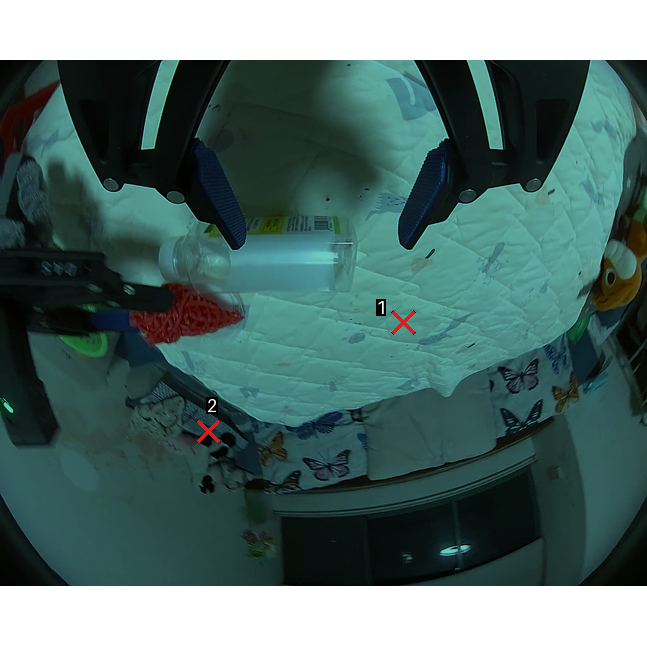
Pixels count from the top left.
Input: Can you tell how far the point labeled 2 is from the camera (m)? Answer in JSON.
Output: {"result_m": 1.044}
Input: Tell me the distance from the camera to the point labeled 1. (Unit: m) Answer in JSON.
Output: {"result_m": 0.297}
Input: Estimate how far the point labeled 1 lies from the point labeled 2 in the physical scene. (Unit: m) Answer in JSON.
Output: {"result_m": 1.166}
